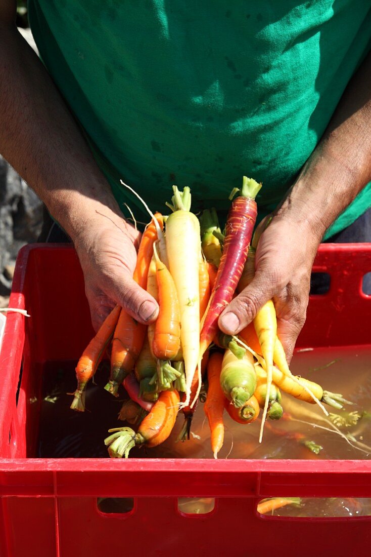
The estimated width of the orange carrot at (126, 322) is 28 mm.
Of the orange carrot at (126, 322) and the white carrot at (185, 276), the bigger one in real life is the white carrot.
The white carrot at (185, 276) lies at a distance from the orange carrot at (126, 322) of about 79 mm.
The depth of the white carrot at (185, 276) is 980 mm.
